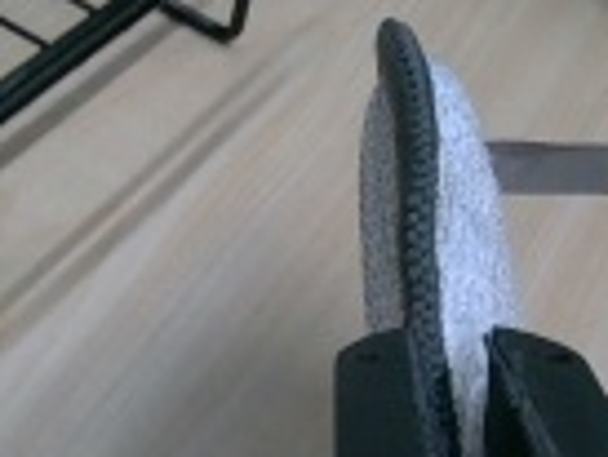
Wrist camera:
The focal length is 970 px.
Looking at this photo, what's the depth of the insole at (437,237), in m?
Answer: Estimated at 0.129 metres.
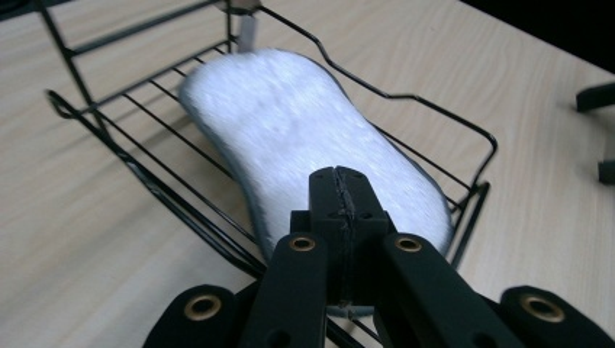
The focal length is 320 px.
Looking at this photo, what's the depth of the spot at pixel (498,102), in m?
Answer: Estimated at 0.301 metres.
